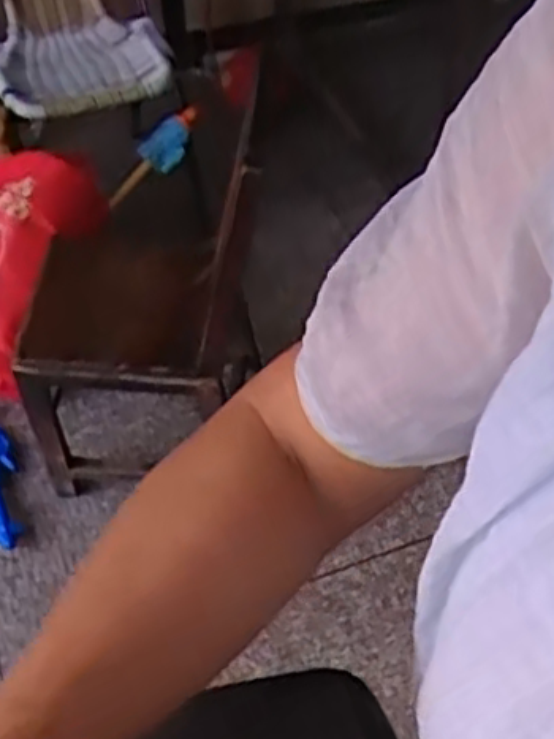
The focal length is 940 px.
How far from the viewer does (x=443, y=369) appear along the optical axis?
30.4cm

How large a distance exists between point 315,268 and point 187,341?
706 millimetres

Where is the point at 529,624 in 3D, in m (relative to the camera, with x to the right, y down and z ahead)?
(0.067, 0.067, 0.238)

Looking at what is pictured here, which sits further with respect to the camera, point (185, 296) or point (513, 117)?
point (185, 296)

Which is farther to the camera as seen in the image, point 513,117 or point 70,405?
point 70,405

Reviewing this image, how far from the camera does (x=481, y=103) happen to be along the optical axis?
29.8cm

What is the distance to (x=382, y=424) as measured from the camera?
1.077 feet

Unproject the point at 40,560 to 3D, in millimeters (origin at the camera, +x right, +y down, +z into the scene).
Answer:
(-375, 307, 1500)

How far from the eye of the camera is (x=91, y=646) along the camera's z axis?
31.6 centimetres

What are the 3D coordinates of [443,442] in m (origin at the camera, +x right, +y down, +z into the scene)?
(0.059, 0.026, 0.329)

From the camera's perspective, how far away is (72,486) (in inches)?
62.43

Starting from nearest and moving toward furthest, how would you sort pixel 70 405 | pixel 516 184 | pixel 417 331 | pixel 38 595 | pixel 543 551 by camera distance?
pixel 543 551
pixel 516 184
pixel 417 331
pixel 38 595
pixel 70 405

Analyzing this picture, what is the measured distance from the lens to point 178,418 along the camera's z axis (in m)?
1.715

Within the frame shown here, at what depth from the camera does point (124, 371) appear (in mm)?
1359

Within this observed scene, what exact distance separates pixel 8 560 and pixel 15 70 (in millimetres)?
1024

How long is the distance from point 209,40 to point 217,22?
0.167 ft

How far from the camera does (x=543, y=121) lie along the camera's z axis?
0.266 metres

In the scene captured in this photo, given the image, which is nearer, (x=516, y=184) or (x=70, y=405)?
(x=516, y=184)

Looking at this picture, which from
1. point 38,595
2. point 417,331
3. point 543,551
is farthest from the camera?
point 38,595

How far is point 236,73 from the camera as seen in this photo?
7.985 feet

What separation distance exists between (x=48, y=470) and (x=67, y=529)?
13.9cm

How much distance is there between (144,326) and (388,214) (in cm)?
110.3

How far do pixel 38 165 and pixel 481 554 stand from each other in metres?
1.547
